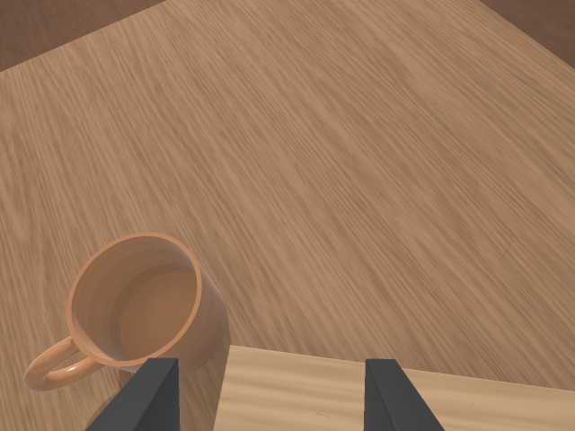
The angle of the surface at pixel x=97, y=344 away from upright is 0 degrees.
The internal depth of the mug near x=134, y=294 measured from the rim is 0.056 metres.
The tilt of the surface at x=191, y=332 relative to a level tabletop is 90 degrees.
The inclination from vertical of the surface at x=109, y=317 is 0 degrees.
